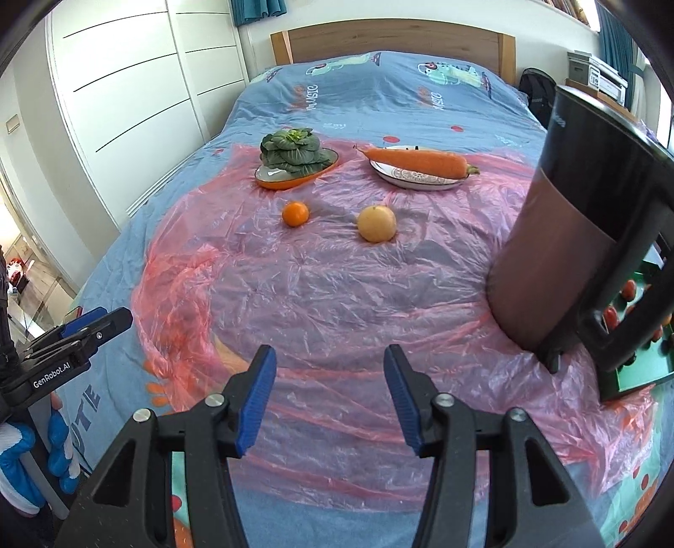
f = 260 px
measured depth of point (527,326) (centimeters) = 20
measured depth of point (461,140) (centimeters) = 54
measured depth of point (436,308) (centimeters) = 25
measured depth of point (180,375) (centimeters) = 23
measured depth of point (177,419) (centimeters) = 7
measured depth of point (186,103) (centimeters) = 94
